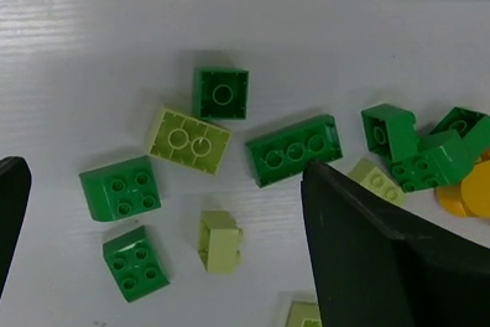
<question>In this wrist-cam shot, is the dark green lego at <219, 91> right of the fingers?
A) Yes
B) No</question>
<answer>A)</answer>
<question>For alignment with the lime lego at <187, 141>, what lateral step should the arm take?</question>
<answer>Right 0.5 inches.</answer>
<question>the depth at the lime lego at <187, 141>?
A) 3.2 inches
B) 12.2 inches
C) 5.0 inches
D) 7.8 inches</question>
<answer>B)</answer>
